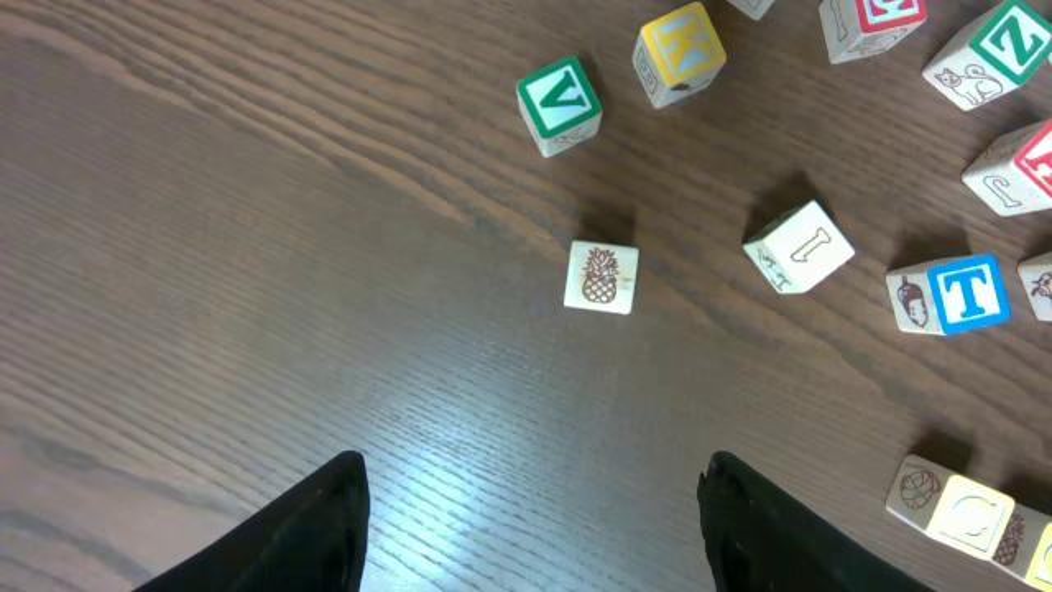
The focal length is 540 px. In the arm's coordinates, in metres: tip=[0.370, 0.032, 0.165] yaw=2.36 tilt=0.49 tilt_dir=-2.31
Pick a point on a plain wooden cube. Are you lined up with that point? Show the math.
Plain wooden cube: pixel (600, 273)
Spot straight below the gripper: (535, 377)
Gap right in the image ~ 0.029 m
Gap up in the image ~ 0.050 m
Image right, in the arm's axes = (cos(yaw), sin(yaw)) = (cos(2.36), sin(2.36)) = (-0.710, 0.704)
Image up, in the arm's axes = (-sin(yaw), cos(yaw)) = (-0.704, -0.710)
Move = gap right * image right + gap up * image up = 0.029 * (-0.710, 0.704) + 0.050 * (-0.704, -0.710) = (-0.056, -0.015) m
Goal = tip + move = (0.370, 0.032) + (-0.056, -0.015) = (0.314, 0.017) m
Length of the move = sqrt((-0.056)**2 + (-0.015)**2) = 0.058 m
Lined up (within 0.02 m)? 0.058 >= 0.02, so no
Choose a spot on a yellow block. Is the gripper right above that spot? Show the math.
Yellow block: pixel (681, 38)
Spot straight below the gripper: (535, 377)
Gap right in the image ~ 0.064 m
Gap up in the image ~ 0.155 m
Image right, in the arm's axes = (cos(yaw), sin(yaw)) = (cos(2.36), sin(2.36)) = (-0.710, 0.704)
Image up, in the arm's axes = (-sin(yaw), cos(yaw)) = (-0.704, -0.710)
Move = gap right * image right + gap up * image up = 0.064 * (-0.710, 0.704) + 0.155 * (-0.704, -0.710) = (-0.155, -0.065) m
Goal = tip + move = (0.370, 0.032) + (-0.155, -0.065) = (0.215, -0.033) m
Length of the move = sqrt((-0.155)**2 + (-0.065)**2) = 0.168 m
Lined up (within 0.02 m)? 0.168 >= 0.02, so no
